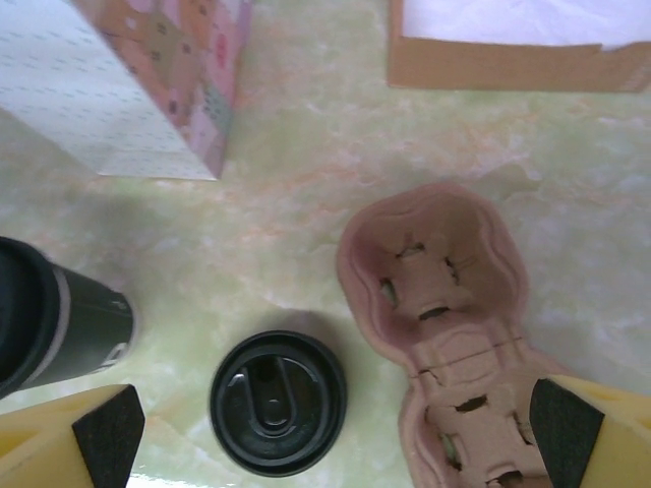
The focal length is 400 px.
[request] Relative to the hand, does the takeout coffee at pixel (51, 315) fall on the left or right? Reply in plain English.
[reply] Measured against the claw, the takeout coffee at pixel (51, 315) lies left.
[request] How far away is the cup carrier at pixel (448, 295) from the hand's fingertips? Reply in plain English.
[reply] The distance from the fingertips to the cup carrier at pixel (448, 295) is 202 mm.
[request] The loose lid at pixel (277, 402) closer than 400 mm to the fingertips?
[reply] yes
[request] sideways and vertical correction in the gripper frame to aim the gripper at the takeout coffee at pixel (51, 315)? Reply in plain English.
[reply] In the end effector's frame, pointing the fingers straight at the takeout coffee at pixel (51, 315) calls for a shift of 146 mm to the left and 47 mm down.
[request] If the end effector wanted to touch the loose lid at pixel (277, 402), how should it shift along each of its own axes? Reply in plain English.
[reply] The fingertips will meet the loose lid at pixel (277, 402) after a gripper-frame move of 33 mm to the left, 117 mm down and 111 mm forward.
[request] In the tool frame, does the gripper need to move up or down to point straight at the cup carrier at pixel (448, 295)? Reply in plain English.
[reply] To aim directly at the cup carrier at pixel (448, 295), the end effector must shift, in its own frame, down.
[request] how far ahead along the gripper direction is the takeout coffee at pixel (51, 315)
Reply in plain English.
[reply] In the pointing direction, the distance still to close between the jaws and the takeout coffee at pixel (51, 315) is 101 mm.
